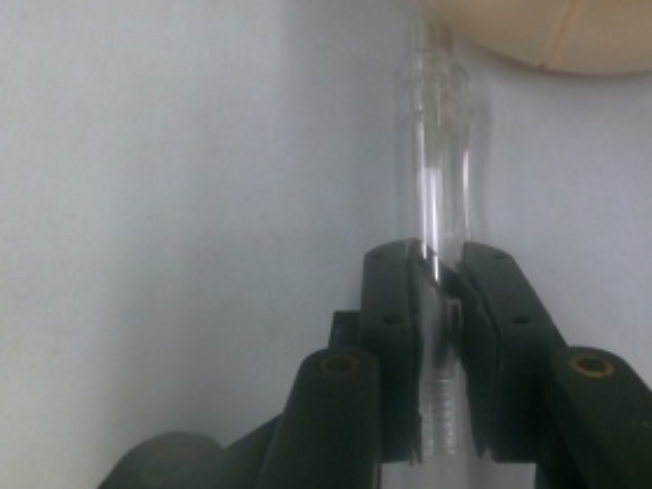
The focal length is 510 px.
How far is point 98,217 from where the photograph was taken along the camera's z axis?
0.13 metres

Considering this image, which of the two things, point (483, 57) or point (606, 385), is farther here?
point (483, 57)

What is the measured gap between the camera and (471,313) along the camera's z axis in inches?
3.15

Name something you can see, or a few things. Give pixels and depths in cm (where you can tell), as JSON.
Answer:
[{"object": "clear plastic tube", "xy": [438, 173]}, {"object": "cup", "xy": [594, 19], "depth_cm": 9.1}]

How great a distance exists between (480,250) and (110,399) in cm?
8.7

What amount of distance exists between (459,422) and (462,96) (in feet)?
0.22

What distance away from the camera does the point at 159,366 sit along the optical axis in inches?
4.61

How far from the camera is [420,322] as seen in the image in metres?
0.09

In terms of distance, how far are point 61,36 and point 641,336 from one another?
15.7cm

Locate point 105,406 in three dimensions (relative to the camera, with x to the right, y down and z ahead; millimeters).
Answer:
(-48, 36, 117)

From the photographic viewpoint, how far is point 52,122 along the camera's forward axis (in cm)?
13.3

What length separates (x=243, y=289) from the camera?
117 millimetres

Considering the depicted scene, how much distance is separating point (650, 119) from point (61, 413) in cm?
15.0

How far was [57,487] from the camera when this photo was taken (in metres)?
0.12

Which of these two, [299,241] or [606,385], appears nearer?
[606,385]

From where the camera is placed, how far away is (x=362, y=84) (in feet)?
0.40

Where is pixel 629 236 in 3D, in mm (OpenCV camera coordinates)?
(69, -2, 107)

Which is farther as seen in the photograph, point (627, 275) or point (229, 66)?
point (229, 66)
